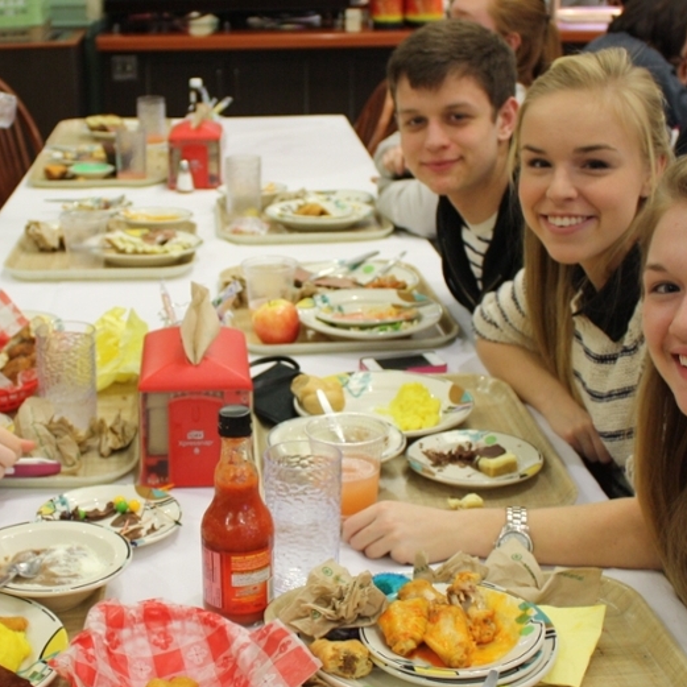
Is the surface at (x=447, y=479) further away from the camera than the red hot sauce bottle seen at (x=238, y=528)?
yes
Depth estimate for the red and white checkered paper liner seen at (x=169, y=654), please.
1.7 metres
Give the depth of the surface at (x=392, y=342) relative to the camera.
2.7 metres
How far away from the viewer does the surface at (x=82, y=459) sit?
2.3 metres
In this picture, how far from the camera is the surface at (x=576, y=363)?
2.4 metres
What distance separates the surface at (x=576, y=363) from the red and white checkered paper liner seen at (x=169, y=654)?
0.9 metres
